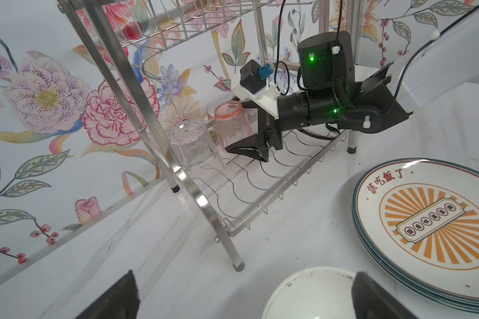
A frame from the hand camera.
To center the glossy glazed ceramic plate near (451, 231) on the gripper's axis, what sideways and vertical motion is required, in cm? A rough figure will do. It's 27cm to the right and 12cm down.
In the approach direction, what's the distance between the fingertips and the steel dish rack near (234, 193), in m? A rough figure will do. 0.30m or so.
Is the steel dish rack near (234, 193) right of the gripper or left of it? Pretty sure it's left.
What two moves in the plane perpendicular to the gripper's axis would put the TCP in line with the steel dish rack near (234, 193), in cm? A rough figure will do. It's 2cm to the left and 16cm down in the gripper's frame.
